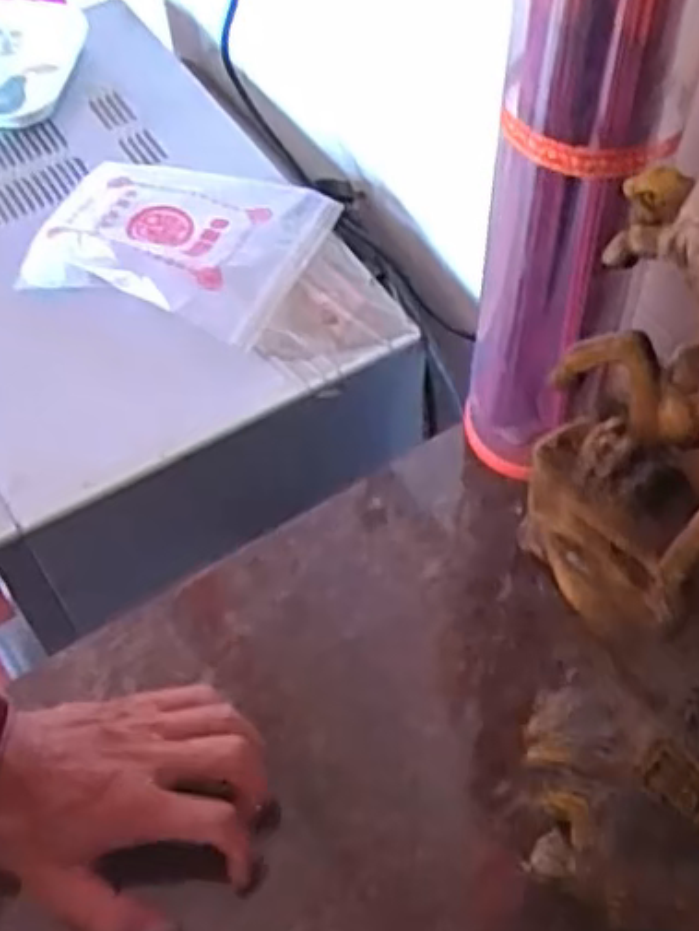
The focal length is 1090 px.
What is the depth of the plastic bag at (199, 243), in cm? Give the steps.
Edge pixels: (56, 209), (300, 276)
Actual size ~ 17.6 cm
Size in pixels = sqrt((300 - 56)**2 + (276 - 209)**2) = 253 px
Depth = focal length * actual size / size in pixels = 1090 * 17.6 / 253 = 75.8 cm
